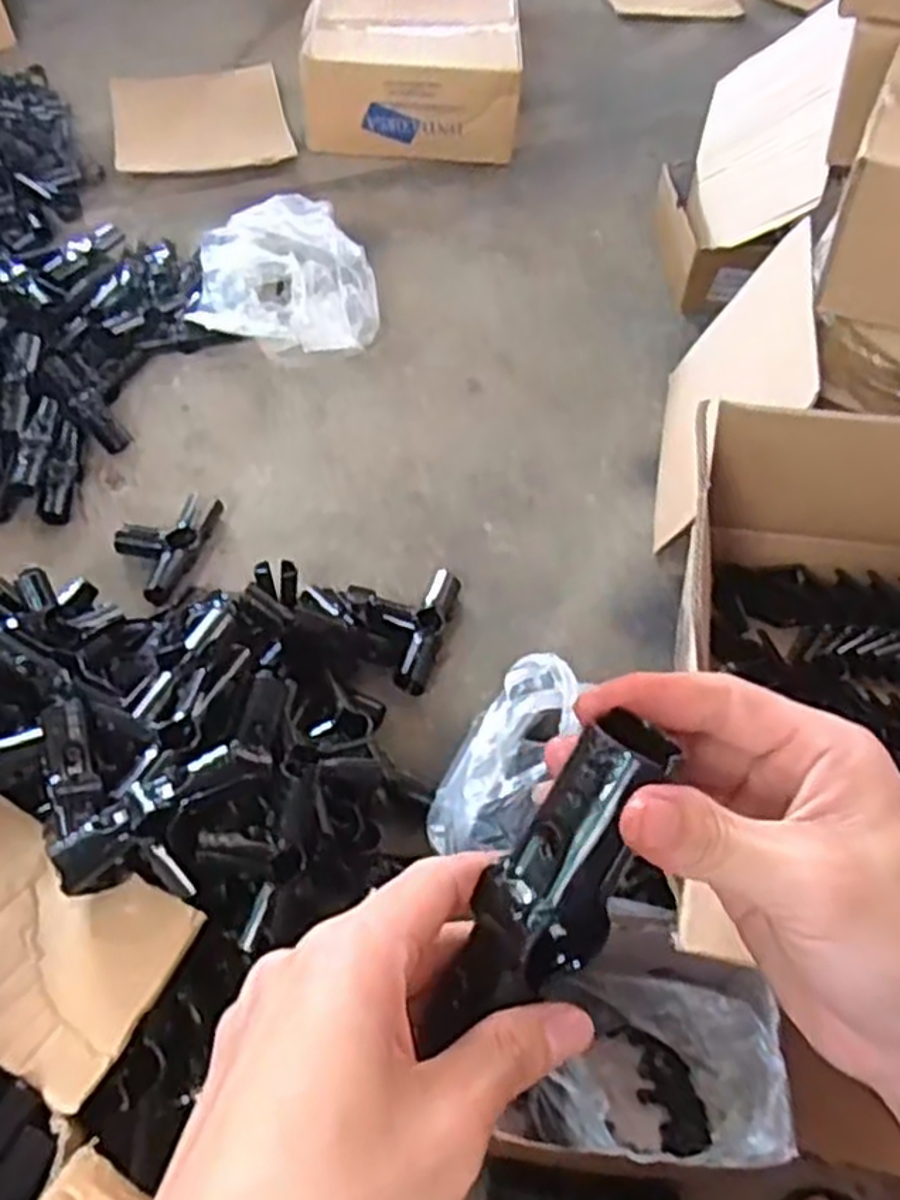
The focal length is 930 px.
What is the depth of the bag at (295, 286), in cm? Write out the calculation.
Edge pixels: (185, 316), (379, 316)
Real size ≈ 24.9 cm
Apparent size = 379 − 185 = 194 px
Distance = focal length × real size / apparent size = 930 × 24.9 / 194 = 119.4 cm
